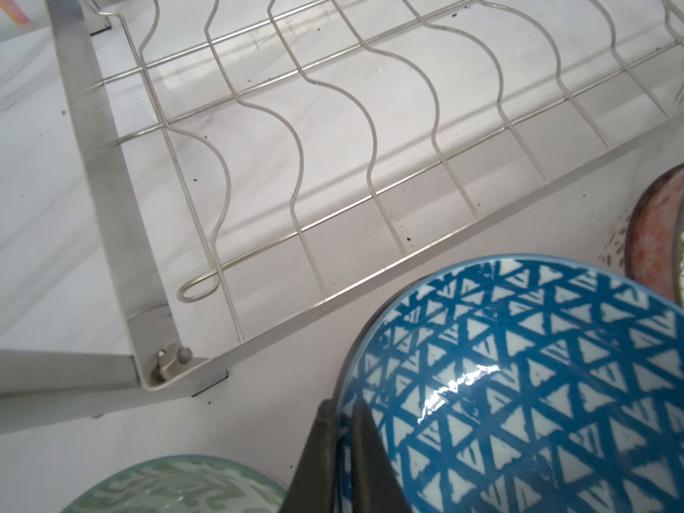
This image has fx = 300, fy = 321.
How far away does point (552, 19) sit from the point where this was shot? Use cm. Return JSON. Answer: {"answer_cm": 21.1}
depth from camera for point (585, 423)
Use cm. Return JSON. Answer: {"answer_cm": 11.3}
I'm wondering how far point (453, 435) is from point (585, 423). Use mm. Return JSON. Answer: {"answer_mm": 48}
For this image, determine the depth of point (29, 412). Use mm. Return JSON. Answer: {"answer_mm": 71}
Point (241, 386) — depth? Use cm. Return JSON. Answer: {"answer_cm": 15.6}
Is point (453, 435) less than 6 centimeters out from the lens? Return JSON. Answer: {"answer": false}
